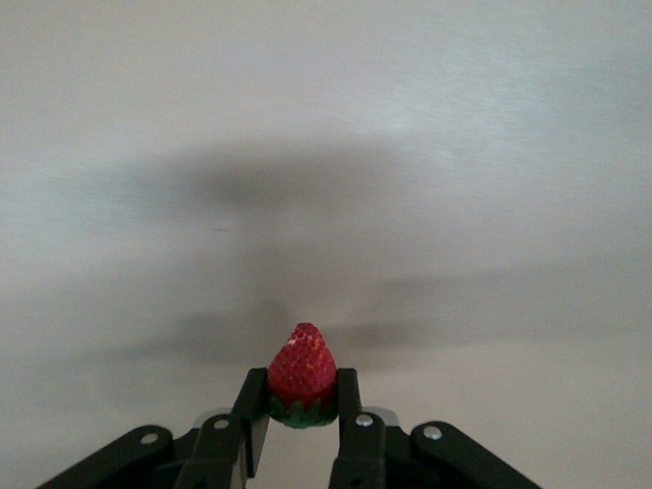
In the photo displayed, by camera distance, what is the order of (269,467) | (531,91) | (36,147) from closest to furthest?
(531,91) < (36,147) < (269,467)

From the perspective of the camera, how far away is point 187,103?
7.13 inches

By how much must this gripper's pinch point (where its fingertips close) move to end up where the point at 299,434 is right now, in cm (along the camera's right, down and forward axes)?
(-0.6, 4.6, 5.6)

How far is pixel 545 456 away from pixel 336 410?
0.143 meters

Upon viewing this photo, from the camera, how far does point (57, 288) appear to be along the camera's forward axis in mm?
209

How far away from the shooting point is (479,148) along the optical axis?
0.177 metres

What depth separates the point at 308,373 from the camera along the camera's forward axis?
14.2cm

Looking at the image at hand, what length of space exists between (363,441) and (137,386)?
16.6cm

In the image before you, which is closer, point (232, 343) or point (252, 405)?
point (252, 405)

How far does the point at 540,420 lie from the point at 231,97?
0.742 feet

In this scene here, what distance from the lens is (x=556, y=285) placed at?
0.620ft

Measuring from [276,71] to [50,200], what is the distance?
0.131 meters

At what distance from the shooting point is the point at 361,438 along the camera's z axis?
10.8 cm

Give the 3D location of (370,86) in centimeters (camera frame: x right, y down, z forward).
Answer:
(1.8, -7.1, 17.4)

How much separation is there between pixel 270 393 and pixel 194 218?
0.311 ft

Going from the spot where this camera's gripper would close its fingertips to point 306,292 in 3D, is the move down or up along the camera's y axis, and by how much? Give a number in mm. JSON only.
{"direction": "up", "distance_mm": 36}

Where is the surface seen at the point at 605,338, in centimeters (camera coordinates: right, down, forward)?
(13.8, 4.6, 19.4)

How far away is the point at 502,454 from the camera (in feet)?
0.703

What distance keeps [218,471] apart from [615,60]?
0.209m

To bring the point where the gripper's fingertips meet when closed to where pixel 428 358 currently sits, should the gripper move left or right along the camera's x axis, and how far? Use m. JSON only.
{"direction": "right", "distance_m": 0.062}

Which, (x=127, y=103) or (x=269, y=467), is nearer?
(x=127, y=103)

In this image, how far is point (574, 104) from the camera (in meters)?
0.170

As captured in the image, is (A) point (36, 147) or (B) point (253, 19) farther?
(A) point (36, 147)

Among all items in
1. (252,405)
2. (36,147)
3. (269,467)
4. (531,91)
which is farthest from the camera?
(269,467)

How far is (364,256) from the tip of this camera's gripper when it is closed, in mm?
68

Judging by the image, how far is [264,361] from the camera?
21.0 cm

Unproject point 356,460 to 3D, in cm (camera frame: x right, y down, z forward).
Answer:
(0.6, 5.1, 9.2)
